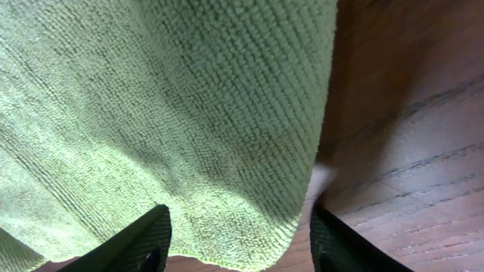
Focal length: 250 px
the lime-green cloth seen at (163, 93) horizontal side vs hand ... left
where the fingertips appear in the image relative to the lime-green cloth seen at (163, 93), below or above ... below
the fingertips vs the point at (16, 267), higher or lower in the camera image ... higher
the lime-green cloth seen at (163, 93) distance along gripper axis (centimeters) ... 0.6
